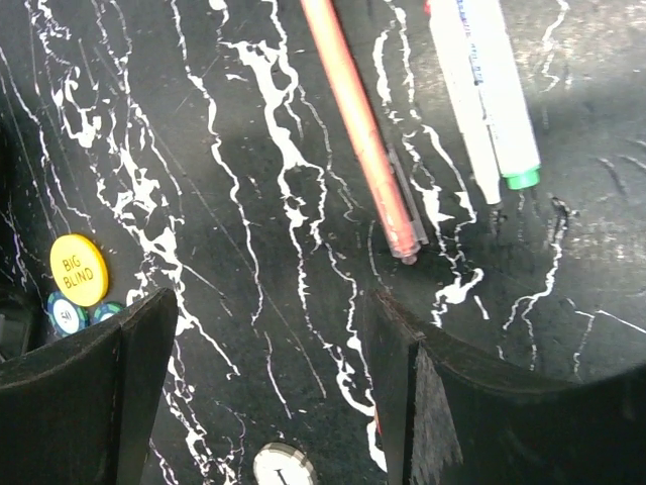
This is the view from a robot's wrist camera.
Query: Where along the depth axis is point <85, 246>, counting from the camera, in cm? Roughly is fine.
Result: Roughly 27 centimeters from the viewpoint.
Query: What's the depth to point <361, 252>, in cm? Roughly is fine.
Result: The camera is 21 centimeters from point <361, 252>.
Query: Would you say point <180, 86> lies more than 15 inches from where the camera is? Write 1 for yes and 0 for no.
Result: 0
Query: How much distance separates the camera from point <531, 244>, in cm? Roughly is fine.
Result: That's 18 centimeters.
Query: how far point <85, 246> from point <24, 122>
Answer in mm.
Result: Roughly 91 millimeters.
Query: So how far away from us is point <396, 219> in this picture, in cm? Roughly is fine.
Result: 19 centimeters.
